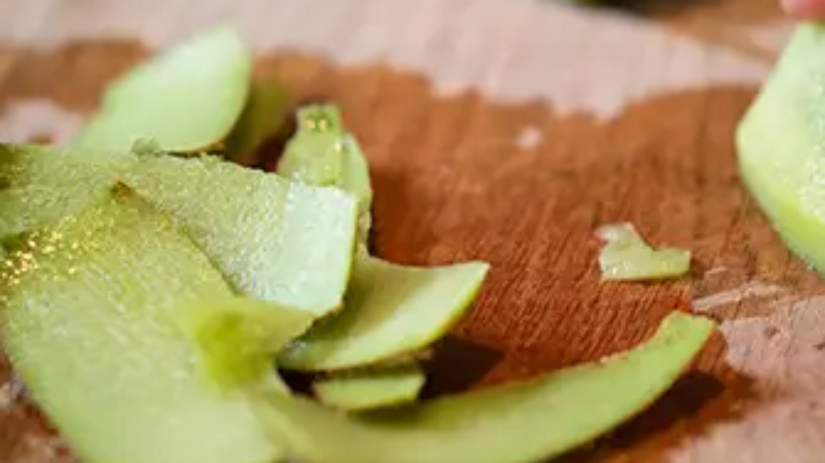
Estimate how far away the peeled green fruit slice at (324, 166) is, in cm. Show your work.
Edge pixels: (301, 107), (363, 249)
Physical size ≈ 2.7 cm
Size in pixels = √((363 - 301)² + (249 - 107)²) = 155 px
Focal length ≈ 2040 px
Distance from the camera = focal length × physical size / size in pixels = 2040 × 2.7 / 155 = 35.5 cm
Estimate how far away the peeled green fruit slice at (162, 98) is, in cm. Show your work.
Edge pixels: (74, 148), (251, 60)
Physical size ≈ 3.5 cm
Size in pixels = √((251 - 74)² + (148 - 60)²) = 198 px
Distance from the camera = focal length × physical size / size in pixels = 2040 × 3.5 / 198 = 36.1 cm
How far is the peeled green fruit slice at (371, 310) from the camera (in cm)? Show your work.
Edge pixels: (279, 363), (487, 267)
Physical size ≈ 3.4 cm
Size in pixels = √((487 - 279)² + (363 - 267)²) = 229 px
Distance from the camera = focal length × physical size / size in pixels = 2040 × 3.4 / 229 = 30.3 cm
